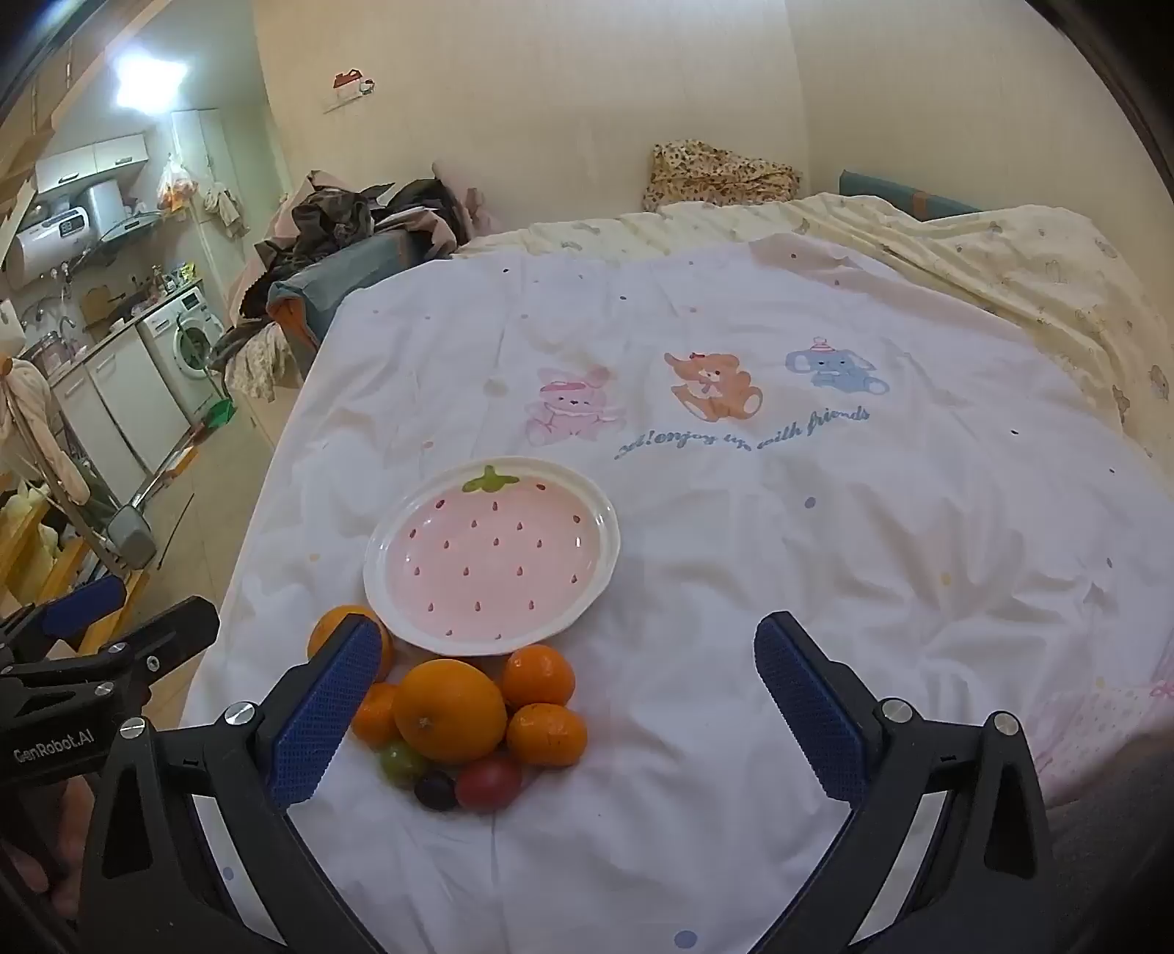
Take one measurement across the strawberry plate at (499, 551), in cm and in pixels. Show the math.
Real size: about 19.7 cm
Opposite edges: (370, 603), (613, 509)
Apparent size = sqrt((613 - 370)^2 + (603 - 509)^2) = 261 px
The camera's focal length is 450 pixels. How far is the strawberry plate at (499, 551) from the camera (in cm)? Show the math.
Depth = focal length * real size / apparent size = 450 * 19.7 / 261 = 34.0 cm
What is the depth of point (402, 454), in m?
0.461
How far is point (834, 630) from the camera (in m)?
0.247
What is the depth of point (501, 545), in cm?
36.8
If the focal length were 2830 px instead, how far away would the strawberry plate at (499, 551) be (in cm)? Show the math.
Depth = focal length * real size / apparent size = 2830 * 19.7 / 261 = 213.6 cm
